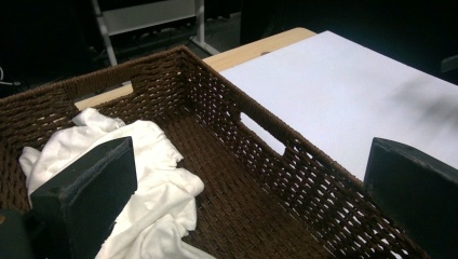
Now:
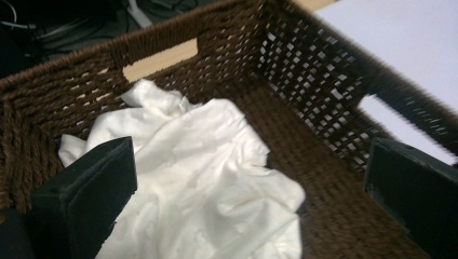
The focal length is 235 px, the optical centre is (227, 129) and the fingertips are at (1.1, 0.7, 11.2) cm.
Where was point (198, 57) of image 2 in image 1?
[133, 94]
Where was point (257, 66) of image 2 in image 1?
[187, 102]
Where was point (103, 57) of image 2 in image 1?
[58, 91]
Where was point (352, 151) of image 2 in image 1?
[245, 155]
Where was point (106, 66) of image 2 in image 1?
[60, 97]
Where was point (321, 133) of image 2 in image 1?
[229, 146]
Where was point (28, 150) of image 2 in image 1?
[2, 155]
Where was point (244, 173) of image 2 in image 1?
[157, 169]
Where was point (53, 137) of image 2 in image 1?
[16, 148]
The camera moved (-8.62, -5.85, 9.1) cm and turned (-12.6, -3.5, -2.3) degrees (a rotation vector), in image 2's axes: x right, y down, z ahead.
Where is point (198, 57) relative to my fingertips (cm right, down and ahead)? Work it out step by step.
Match in image 1: (133, 94)
Lens distortion: small
Corrected for the turn = (133, 94) rotated by (12.6, 3.5, 2.3) degrees = (147, 36)
Parallax in x = 147 − 198 = -51 px
Pixels from centre = 147 − 227 = -80 px
Depth = (focal length × move right − pixels from centre × move ahead) / parallax = (235 × (-8.62) − (-80) × 9.1) / (-51) = (-2025.7 − (-728)) / (-51) = -1297.7 / (-51) = 25.4 cm
Right of the camera = (x − centre x) × depth / focal length = (198 − 227) × 25.4 / 235 = -3.1 cm
Down from the camera = (y − centre y) × depth / focal length = (57 − 129) × 25.4 / 235 = -7.8 cm
Offset = (right, down, depth) − fingertips = (-3.1, -7.8, 25.4) − (1.1, 0.7, 11.2) = (-4.2, -8.5, 14.2) cm
Is that point where the fingertips would close? no
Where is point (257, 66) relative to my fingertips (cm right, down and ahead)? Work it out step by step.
Match in image 1: (187, 102)
Lens distortion: small
Corrected for the turn = (187, 102) rotated by (12.6, 3.5, 2.3) degrees = (202, 46)
Parallax in x = 202 − 257 = -55 px
Pixels from centre = 202 − 227 = -25 px
Depth = (focal length × move right − pixels from centre × move ahead) / parallax = (235 × (-8.62) − (-25) × 9.1) / (-55) = (-2025.7 − (-227.5)) / (-55) = -1798.2 / (-55) = 32.7 cm
Right of the camera = (x − centre x) × depth / focal length = (257 − 227) × 32.7 / 235 = 4.2 cm
Down from the camera = (y − centre y) × depth / focal length = (66 − 129) × 32.7 / 235 = -8.8 cm
Offset = (right, down, depth) − fingertips = (4.2, -8.8, 32.7) − (1.1, 0.7, 11.2) = (3.1, -9.5, 21.5) cm
Is that point where the fingertips would close? no
